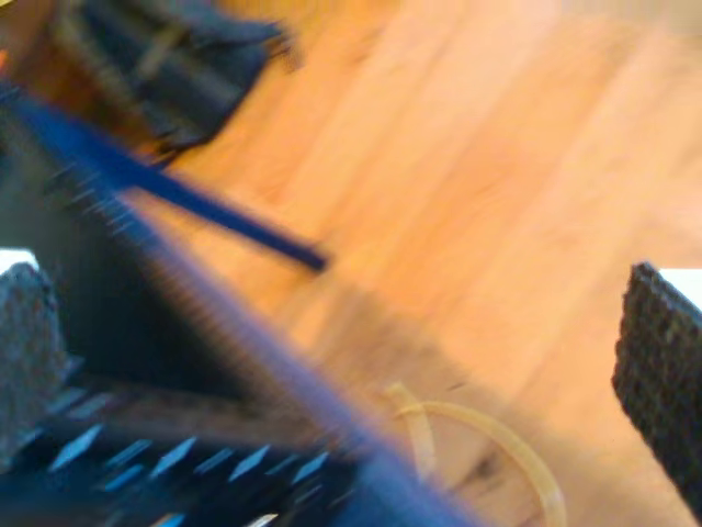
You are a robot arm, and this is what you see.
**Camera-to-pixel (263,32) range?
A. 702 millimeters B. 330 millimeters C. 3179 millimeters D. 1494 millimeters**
A. 702 millimeters

